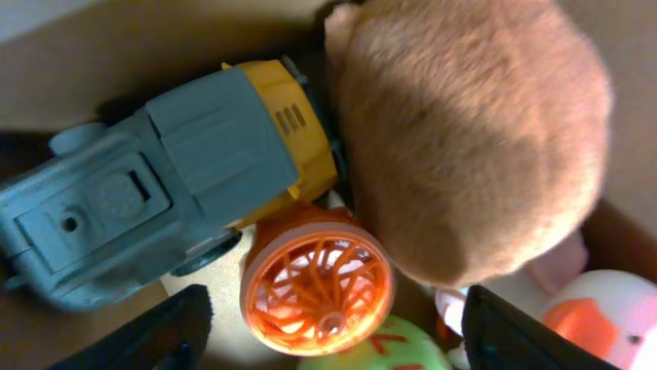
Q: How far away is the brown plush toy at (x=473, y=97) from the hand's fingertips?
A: 6.7 centimeters
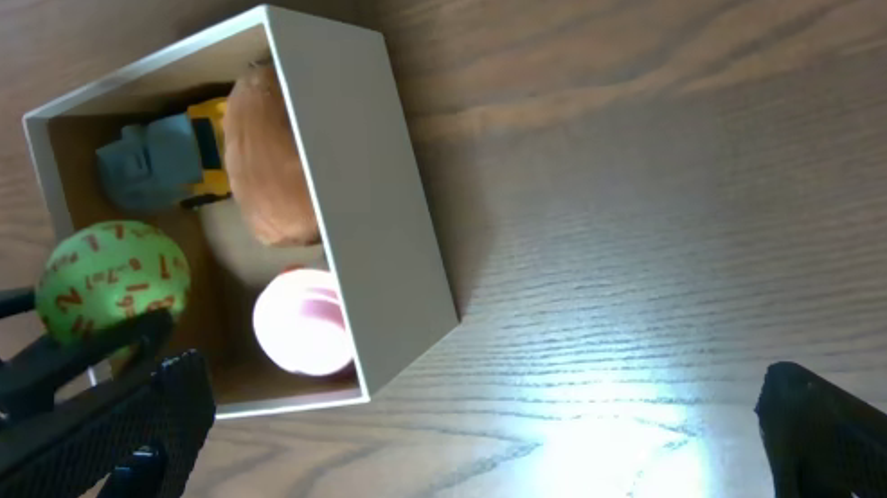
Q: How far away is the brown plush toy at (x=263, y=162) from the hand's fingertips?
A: 23.1 centimeters
